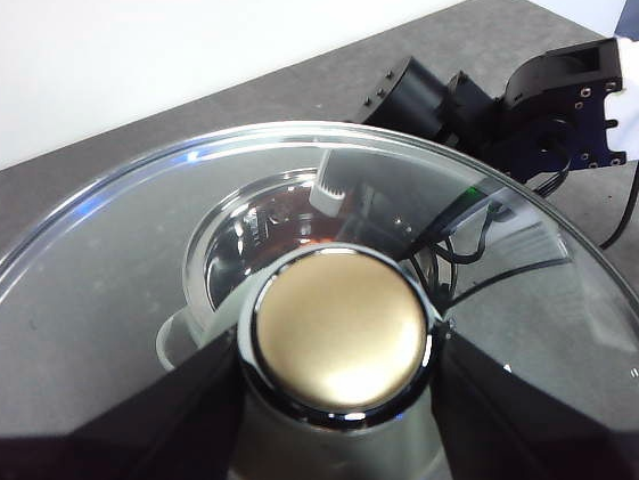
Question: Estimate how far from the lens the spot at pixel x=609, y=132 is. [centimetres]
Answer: 33.4 centimetres

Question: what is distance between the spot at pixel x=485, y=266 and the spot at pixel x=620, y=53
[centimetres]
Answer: 20.0 centimetres

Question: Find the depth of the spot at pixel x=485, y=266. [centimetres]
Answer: 22.1 centimetres

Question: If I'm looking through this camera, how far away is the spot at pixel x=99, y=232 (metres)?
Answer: 0.199 metres

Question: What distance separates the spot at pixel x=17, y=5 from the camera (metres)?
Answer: 0.637 metres

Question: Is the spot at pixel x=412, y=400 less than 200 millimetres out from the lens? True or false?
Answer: true

